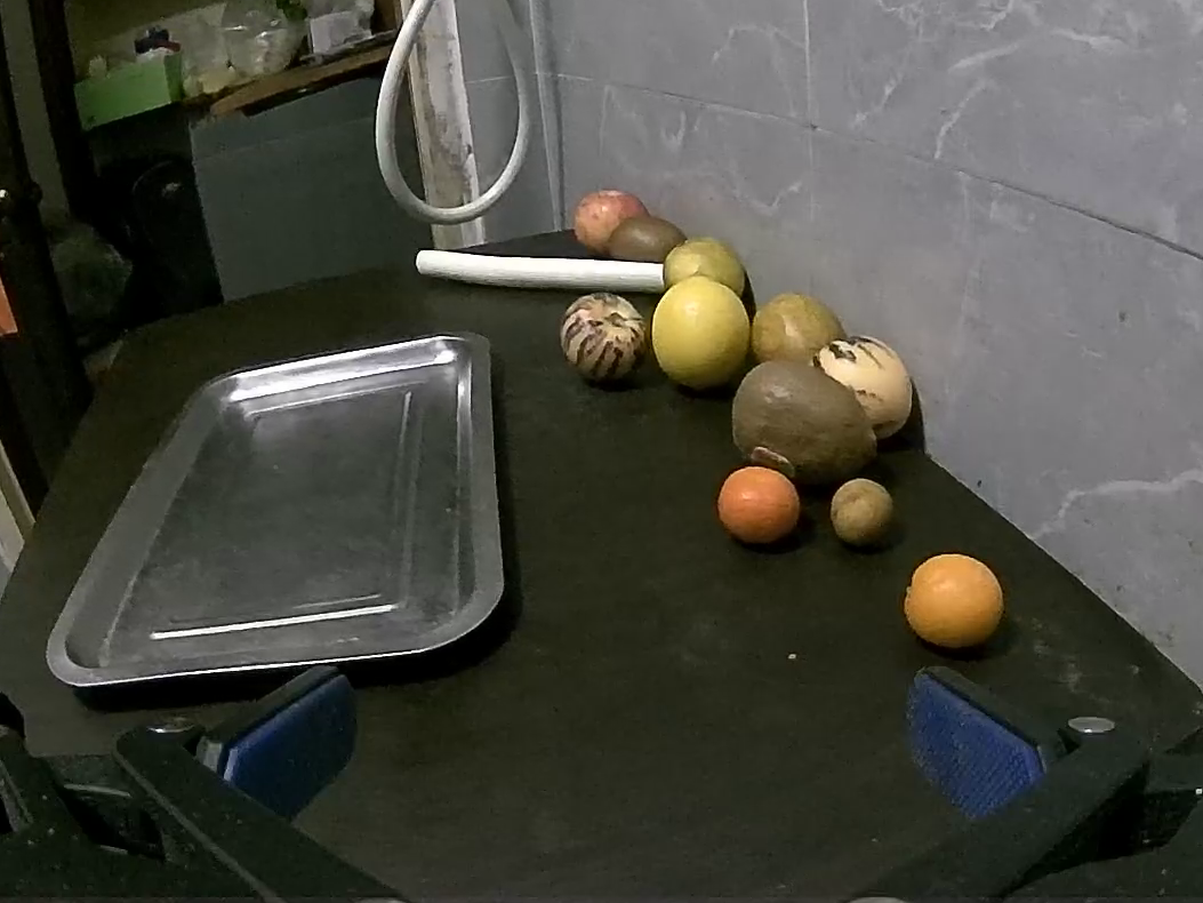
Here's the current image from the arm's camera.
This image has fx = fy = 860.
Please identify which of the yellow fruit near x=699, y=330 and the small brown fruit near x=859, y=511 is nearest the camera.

The small brown fruit, it seems.

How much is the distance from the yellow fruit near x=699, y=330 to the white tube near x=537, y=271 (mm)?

Straight line: 222 millimeters.

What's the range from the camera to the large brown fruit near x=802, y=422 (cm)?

Depth: 37 centimeters.

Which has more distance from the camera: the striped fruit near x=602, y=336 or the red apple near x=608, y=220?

Farther: the red apple

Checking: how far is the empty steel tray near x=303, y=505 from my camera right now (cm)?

Approximately 41 centimeters.

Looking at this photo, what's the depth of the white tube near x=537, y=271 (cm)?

Somewhere near 63 centimeters.

